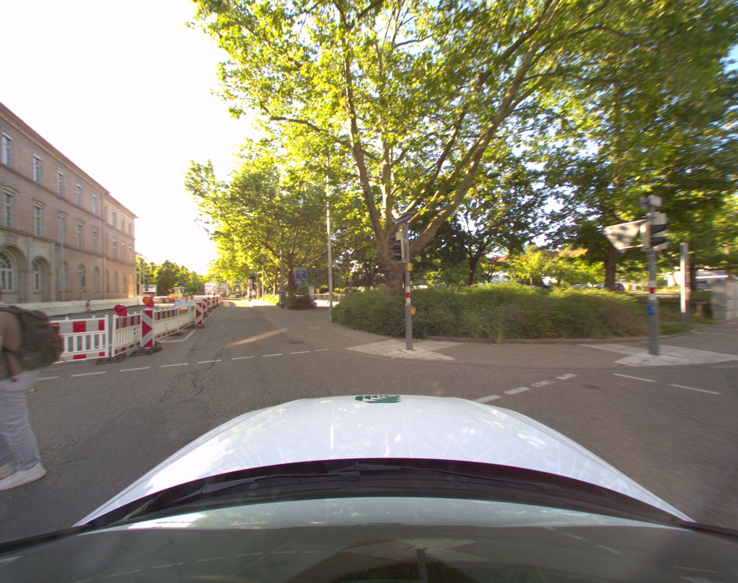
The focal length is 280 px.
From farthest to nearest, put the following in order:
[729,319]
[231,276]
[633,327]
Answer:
[231,276]
[729,319]
[633,327]

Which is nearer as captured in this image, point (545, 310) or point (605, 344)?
point (605, 344)

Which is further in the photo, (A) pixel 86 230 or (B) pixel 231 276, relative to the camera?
(B) pixel 231 276

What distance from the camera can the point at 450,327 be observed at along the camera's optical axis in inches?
325

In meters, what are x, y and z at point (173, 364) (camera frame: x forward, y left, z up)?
(6.22, 4.53, -1.66)

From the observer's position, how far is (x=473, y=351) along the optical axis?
22.4 feet

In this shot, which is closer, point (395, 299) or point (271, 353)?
point (271, 353)

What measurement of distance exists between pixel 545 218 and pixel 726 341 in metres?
10.4

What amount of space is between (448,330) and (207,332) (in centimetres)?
973

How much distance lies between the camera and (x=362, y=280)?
6171 centimetres

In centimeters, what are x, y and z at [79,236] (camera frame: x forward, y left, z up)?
(2786, 2969, 527)

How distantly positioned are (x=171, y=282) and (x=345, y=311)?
227 ft

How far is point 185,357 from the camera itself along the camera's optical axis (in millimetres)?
6973

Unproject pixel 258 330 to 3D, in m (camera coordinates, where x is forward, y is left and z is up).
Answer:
(11.83, 4.93, -1.72)

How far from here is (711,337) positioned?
24.4ft

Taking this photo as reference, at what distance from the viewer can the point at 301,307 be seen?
75.4ft

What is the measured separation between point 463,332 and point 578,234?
33.1 ft

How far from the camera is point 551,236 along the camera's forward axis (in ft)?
49.9

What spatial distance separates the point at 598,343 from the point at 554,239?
11.2 metres

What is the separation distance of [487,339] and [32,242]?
31.7 m

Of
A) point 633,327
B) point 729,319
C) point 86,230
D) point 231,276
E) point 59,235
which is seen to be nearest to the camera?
point 633,327

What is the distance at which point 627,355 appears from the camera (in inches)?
242

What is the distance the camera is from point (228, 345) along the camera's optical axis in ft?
28.4
